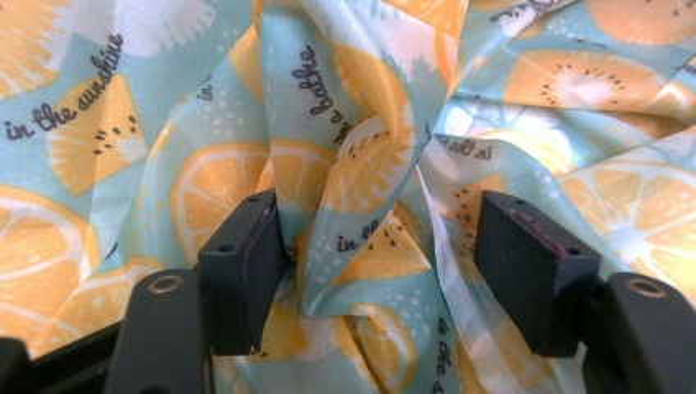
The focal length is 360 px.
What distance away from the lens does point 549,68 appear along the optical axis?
0.386 ft

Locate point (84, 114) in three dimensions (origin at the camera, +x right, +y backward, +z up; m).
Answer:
(-0.066, -0.089, 0.021)

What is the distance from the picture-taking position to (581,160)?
0.371 feet

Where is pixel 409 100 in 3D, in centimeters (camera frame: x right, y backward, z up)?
(1.1, -6.5, 1.8)

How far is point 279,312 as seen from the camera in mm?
81

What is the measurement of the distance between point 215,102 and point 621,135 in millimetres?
124

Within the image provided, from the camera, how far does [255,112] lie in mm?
103

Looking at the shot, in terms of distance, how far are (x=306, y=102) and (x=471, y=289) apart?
5.9cm

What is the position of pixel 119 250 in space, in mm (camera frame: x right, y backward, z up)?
(-60, -93, -14)

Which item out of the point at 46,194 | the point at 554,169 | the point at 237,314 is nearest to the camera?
the point at 237,314

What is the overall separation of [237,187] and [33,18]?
58mm

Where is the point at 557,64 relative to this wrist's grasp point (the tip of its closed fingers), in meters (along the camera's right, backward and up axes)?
(0.060, -0.004, 0.052)

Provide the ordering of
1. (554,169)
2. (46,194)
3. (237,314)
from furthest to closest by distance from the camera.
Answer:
1. (554,169)
2. (46,194)
3. (237,314)

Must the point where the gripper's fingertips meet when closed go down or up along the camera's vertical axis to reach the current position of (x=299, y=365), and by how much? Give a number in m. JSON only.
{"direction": "down", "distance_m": 0.032}

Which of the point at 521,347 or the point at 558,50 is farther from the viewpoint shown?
the point at 558,50

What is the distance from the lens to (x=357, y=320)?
0.265 feet

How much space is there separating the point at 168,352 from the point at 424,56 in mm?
62

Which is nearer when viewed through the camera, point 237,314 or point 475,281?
point 237,314

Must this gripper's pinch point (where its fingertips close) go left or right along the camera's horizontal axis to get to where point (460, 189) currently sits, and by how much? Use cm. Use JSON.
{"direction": "right", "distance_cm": 2.1}

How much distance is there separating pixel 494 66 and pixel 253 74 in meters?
0.08

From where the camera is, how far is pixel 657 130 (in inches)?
4.42

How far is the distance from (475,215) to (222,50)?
85mm

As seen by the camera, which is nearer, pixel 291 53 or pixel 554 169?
pixel 291 53

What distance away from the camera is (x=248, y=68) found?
10.2 cm

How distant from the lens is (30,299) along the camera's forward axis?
0.278 feet

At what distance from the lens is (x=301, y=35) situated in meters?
0.07

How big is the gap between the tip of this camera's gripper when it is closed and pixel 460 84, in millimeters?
53
